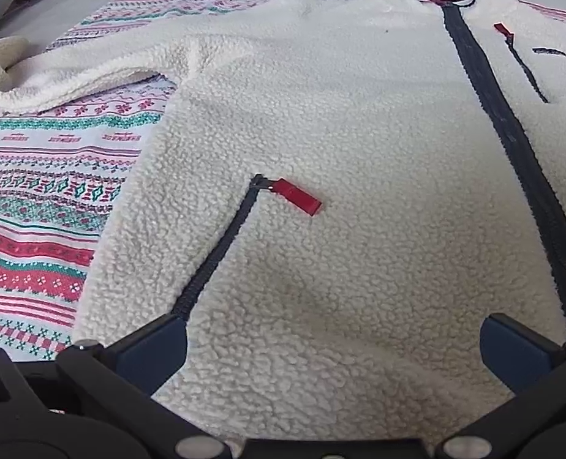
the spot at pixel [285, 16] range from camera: 50 cm
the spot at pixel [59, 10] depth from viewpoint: 73 cm
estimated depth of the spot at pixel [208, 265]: 23 cm
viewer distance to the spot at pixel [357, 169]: 29 cm
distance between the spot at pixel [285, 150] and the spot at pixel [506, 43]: 33 cm
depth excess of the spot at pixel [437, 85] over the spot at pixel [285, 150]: 6 cm
